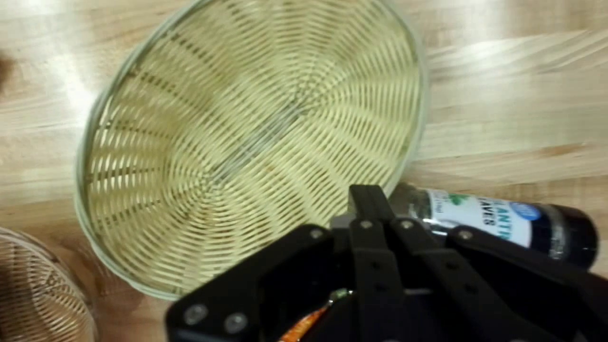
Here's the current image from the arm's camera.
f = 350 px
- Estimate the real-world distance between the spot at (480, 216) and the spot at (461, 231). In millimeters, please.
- about 115 millimeters
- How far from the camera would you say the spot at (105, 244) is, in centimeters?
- about 21.7 centimeters
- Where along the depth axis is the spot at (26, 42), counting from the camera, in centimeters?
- about 24.8 centimeters
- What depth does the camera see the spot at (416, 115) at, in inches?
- about 8.1 inches
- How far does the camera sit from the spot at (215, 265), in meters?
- about 0.236 meters
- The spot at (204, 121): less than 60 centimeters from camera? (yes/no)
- yes
